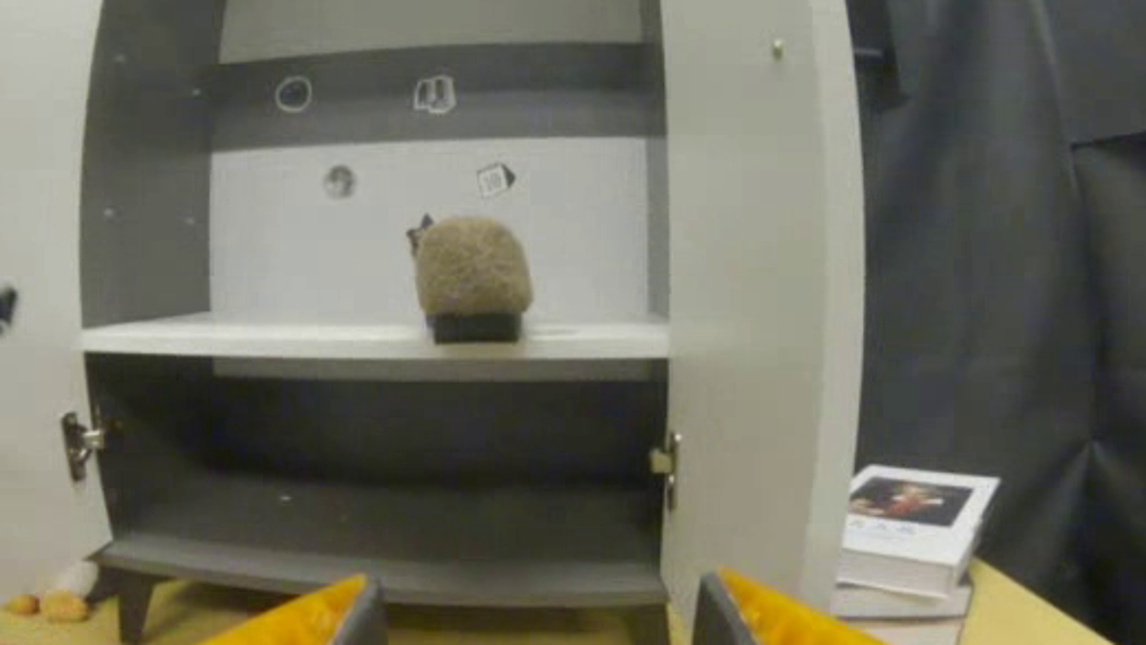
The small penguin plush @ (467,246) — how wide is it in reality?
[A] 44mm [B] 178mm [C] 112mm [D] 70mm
[D] 70mm
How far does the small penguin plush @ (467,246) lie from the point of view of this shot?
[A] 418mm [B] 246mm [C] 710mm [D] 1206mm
[A] 418mm
